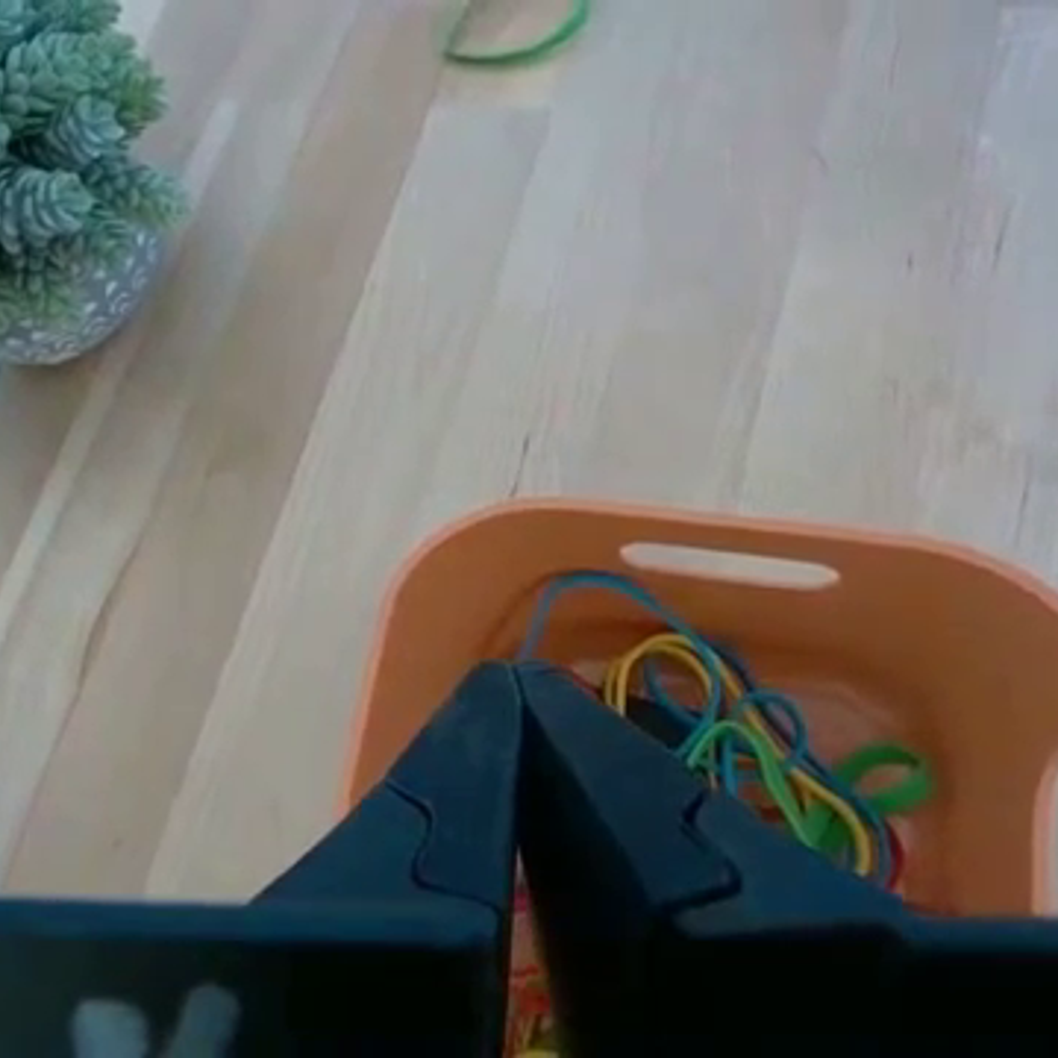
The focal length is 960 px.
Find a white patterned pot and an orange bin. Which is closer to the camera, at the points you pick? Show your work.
White patterned pot: at (113, 292), depth ≈ 33.0 cm
Orange bin: at (930, 656), depth ≈ 21.9 cm
Comparison: 21.9 < 33.0
Answer: orange bin
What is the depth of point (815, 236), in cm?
30.5
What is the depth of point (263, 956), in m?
0.035
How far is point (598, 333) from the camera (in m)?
0.312
